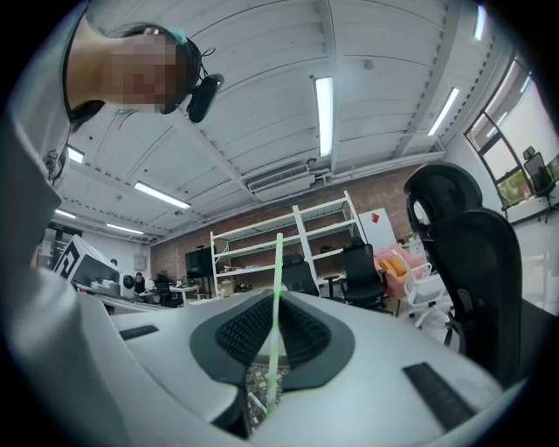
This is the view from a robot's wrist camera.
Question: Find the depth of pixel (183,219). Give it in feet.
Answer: about 11.1 ft

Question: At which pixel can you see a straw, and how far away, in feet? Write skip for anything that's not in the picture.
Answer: (276,297), 0.3 ft

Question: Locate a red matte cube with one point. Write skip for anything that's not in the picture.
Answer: skip

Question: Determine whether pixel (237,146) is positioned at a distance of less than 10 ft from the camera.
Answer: yes

